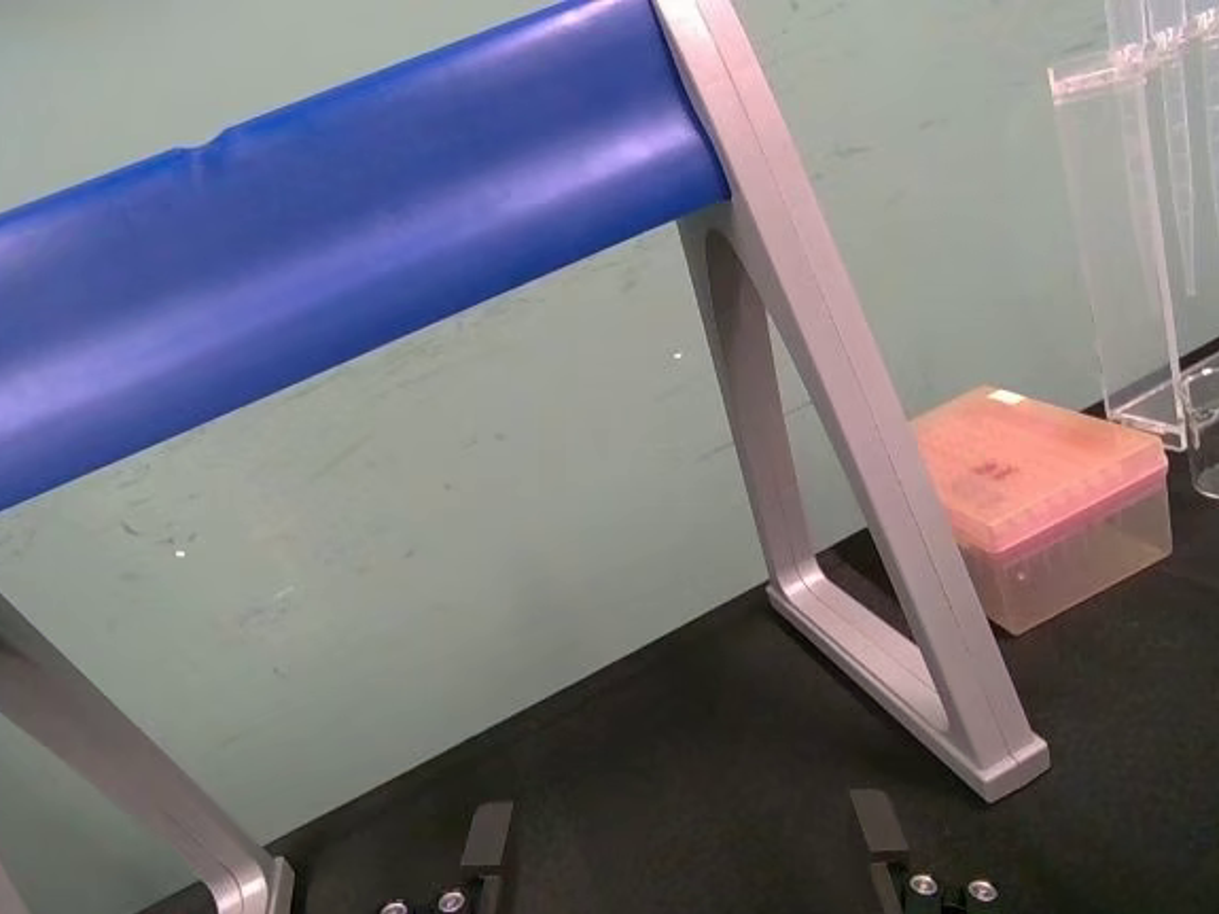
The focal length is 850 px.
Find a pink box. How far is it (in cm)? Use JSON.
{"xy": [1037, 499], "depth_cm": 29.6}
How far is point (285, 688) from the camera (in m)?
0.672
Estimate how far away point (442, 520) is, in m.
0.655
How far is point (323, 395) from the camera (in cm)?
59.8
